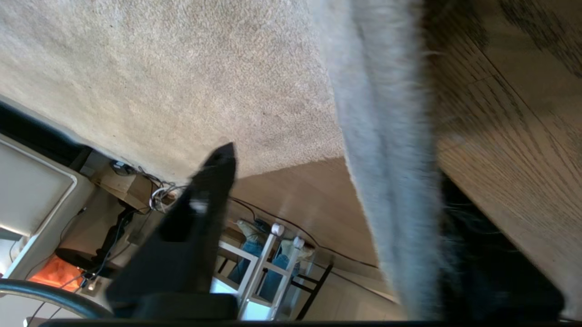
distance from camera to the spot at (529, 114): 22.6 centimetres
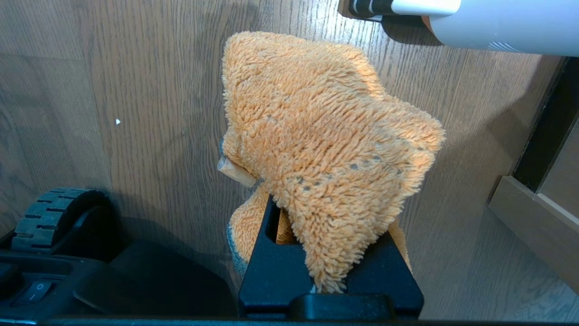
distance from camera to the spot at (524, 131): 39.9 centimetres
